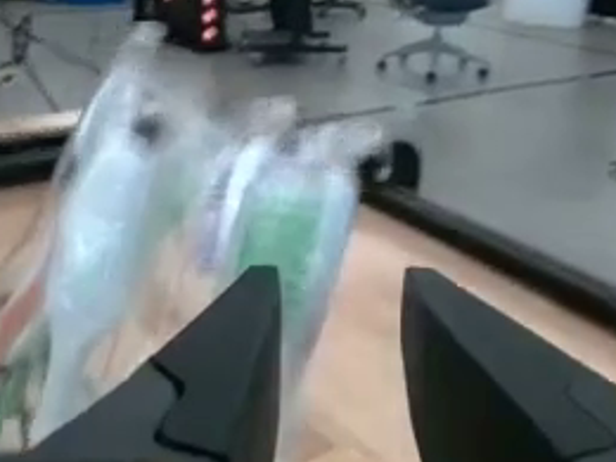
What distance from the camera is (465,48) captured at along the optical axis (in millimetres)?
5497

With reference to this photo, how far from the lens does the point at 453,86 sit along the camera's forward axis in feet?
15.10

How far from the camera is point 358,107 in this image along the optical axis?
407.1 cm

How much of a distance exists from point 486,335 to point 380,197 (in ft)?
1.71

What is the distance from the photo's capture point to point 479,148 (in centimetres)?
364.4

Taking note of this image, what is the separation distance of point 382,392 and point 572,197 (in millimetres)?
2945

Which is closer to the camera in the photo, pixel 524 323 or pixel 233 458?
pixel 233 458

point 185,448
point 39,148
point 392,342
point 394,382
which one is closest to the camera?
point 185,448

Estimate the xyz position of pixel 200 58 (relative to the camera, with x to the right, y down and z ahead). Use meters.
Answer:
(-0.709, -1.136, 4.942)

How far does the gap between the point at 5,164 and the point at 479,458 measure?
58.7cm

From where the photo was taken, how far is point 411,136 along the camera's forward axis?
12.227 feet

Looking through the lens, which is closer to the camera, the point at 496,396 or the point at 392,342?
the point at 496,396

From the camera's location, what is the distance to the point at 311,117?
12.692ft

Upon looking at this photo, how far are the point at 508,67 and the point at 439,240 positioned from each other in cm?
483.1

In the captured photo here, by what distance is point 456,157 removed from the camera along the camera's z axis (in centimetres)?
348.1

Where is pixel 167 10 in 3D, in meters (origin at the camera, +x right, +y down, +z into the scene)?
(-0.956, -1.493, 5.062)

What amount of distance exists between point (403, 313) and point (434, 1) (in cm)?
493.2

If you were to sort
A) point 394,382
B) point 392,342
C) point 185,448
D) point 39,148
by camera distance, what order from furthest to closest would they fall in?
point 39,148, point 392,342, point 394,382, point 185,448

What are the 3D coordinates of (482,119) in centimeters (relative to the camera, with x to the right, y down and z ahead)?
(91.3, -59.1, 406.6)

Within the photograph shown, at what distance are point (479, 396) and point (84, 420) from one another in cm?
3.7

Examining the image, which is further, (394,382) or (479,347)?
(394,382)

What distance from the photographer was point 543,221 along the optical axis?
9.507 ft

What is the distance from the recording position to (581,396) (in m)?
0.07
